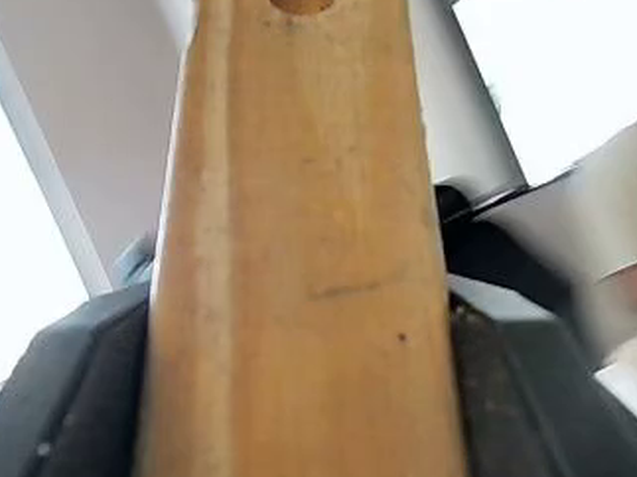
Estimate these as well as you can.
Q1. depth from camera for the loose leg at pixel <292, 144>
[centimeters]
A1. Roughly 8.5 cm.

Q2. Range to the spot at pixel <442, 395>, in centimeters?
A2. Approximately 7.2 cm.

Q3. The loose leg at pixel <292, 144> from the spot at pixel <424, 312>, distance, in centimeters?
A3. It comes to 3.0 cm.

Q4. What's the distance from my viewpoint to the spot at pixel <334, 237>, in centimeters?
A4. Its depth is about 8.0 cm.

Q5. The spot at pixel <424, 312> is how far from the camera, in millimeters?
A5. Maybe 76 mm.

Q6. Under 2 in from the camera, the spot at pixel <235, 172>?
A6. no

